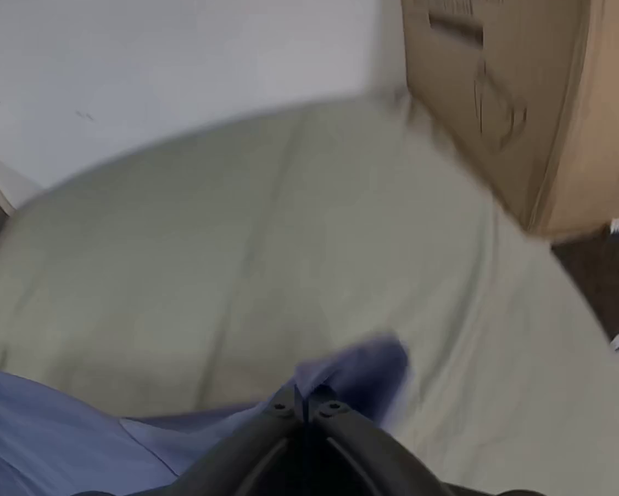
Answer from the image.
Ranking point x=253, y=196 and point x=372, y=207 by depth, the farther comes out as point x=253, y=196.
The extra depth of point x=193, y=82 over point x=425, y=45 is 0.166 m.
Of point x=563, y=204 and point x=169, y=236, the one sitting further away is point x=169, y=236.
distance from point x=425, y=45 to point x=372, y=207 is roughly 0.428 m
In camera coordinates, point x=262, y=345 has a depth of 0.314 m.
